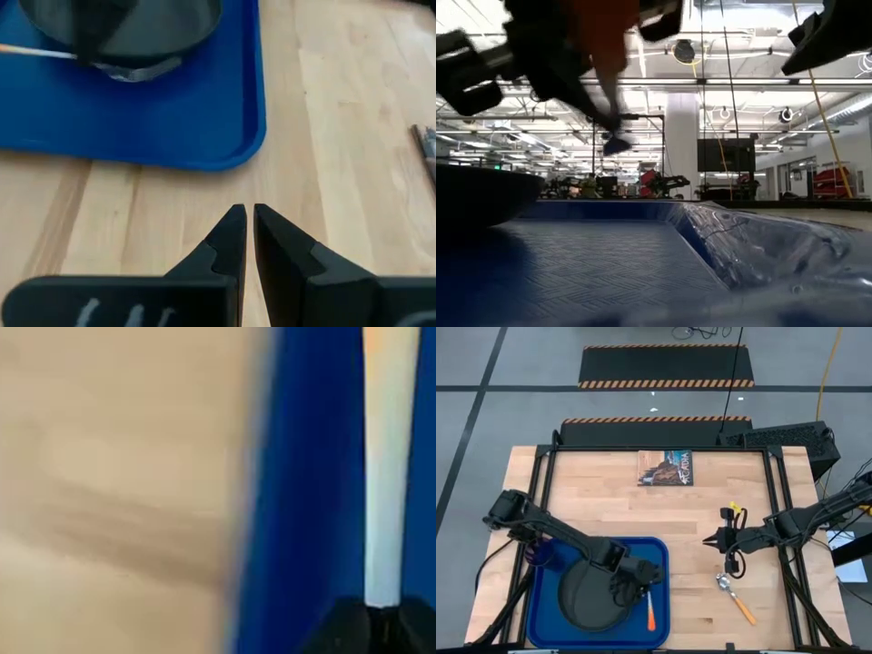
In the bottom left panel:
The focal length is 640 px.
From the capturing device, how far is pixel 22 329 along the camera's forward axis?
0.273 m

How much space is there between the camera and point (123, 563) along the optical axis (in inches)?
9.24

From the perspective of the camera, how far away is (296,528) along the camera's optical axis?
7.23 inches

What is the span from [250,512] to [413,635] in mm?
100

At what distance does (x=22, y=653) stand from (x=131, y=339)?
0.417 feet

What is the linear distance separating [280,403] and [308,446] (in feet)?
0.049

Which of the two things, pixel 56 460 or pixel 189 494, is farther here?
pixel 56 460

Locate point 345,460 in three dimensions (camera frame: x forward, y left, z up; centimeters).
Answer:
(18.7, -3.8, 0.9)

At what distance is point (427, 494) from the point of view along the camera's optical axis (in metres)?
0.172

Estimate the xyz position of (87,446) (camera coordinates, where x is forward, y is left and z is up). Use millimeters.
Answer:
(248, 46, 16)

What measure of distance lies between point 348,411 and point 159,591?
0.090m

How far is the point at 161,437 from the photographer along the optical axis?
22.8 centimetres

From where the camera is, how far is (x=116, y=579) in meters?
0.236

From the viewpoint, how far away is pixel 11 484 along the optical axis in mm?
271

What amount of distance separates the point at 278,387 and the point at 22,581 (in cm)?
13.9

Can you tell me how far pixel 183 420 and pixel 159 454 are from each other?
0.048ft

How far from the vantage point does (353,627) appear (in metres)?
0.089

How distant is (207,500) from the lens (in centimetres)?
21.5

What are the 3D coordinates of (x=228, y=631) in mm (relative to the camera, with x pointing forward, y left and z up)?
(207, -4, -45)
